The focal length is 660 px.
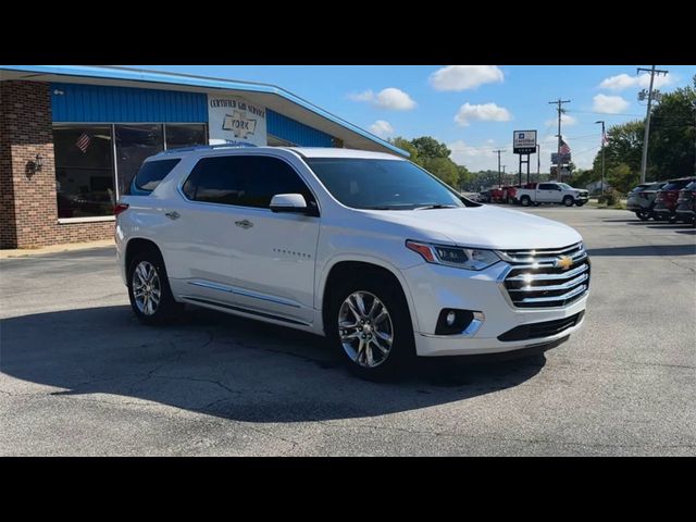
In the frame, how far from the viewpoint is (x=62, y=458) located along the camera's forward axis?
12.7 feet

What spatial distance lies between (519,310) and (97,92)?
16.4m

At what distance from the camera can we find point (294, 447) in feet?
13.1

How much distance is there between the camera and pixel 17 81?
16500 mm

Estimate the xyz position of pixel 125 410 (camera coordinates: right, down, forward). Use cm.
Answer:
(-158, 106, 469)

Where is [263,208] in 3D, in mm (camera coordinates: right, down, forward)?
(-788, -493, 6176)

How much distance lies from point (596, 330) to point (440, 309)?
318 centimetres

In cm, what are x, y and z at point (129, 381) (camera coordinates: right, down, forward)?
(-178, 98, 539)

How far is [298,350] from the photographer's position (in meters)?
6.29

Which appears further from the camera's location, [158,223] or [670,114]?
[670,114]

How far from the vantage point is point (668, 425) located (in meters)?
4.36

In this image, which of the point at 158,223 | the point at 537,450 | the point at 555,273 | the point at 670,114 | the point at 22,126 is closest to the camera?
the point at 537,450

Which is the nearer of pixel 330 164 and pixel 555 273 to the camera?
pixel 555 273

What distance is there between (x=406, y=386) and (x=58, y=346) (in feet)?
12.0

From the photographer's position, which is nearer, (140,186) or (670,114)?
(140,186)

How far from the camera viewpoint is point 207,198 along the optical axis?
6.85m

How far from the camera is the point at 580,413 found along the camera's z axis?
459cm

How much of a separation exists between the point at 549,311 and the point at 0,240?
617 inches

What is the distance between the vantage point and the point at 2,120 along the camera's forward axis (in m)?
16.4

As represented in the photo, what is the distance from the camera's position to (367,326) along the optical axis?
207 inches

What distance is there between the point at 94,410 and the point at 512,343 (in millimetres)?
3065

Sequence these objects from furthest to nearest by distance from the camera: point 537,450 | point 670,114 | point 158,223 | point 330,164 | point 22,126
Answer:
point 670,114, point 22,126, point 158,223, point 330,164, point 537,450

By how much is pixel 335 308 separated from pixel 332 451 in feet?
5.52
